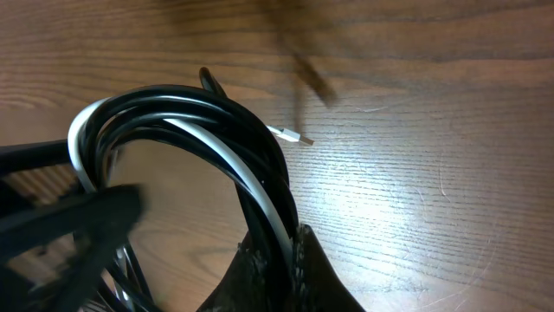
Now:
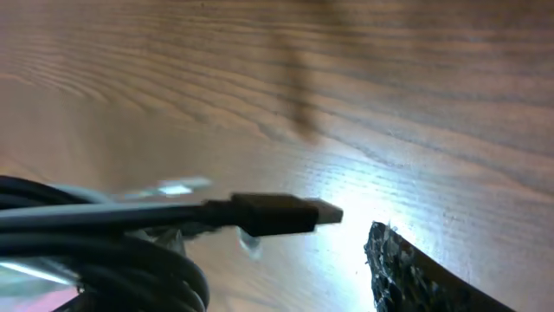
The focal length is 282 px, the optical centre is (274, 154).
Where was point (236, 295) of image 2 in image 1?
[205, 251]
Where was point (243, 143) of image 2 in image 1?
hidden
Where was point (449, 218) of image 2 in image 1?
[335, 127]
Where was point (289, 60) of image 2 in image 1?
[194, 29]
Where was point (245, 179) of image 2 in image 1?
hidden
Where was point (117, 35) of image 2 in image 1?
[52, 41]
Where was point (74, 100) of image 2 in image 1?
[26, 113]
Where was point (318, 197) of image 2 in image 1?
hidden
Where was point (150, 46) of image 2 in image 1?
[83, 45]
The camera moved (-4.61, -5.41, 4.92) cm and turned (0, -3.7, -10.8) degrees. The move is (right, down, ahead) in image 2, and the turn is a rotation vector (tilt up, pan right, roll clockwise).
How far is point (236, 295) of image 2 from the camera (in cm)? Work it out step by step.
Same point in image 1: (205, 251)
Lens distortion: small
With the camera's turn undone = (205, 251) rotated by (0, 3.7, 10.8) degrees = (207, 237)
Shift in y = 237 - 295 = -58 px
Pixels from centre = 237 - 154 = 83 px
Depth = (focal length × move down - pixels from centre × move ahead) / shift = (282 × (-5.41) - 83 × 4.92) / (-58) = (-1525.62 - 408.36) / (-58) = -1933.98 / (-58) = 33.3 cm
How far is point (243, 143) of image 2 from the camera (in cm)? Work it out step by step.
Same point in image 1: hidden, so can't triangulate
Depth ≈ 26.2 cm
